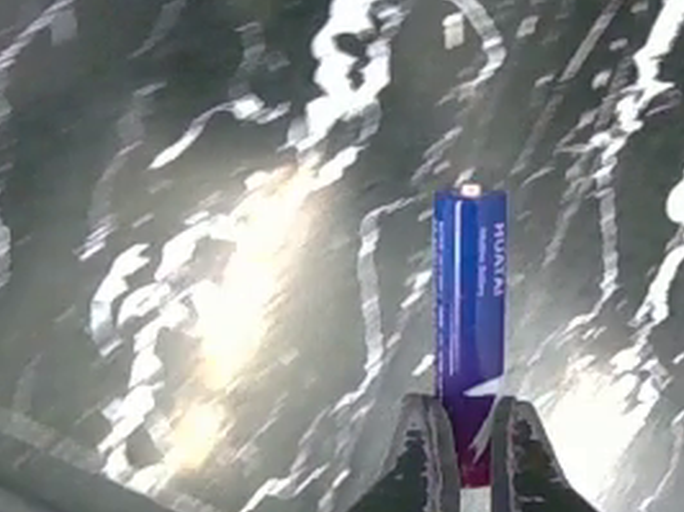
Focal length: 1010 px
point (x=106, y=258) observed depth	386 mm.
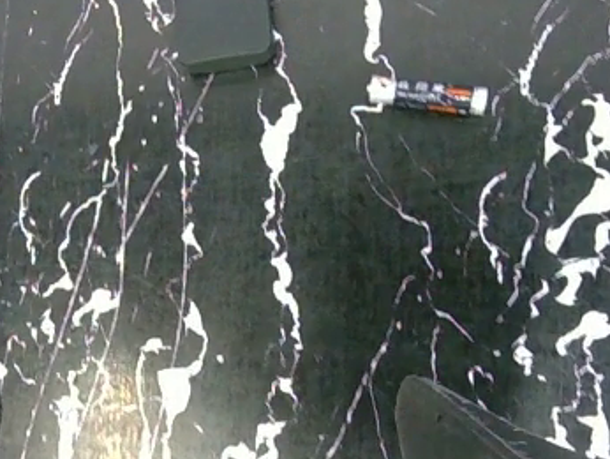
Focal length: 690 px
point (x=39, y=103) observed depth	298 mm.
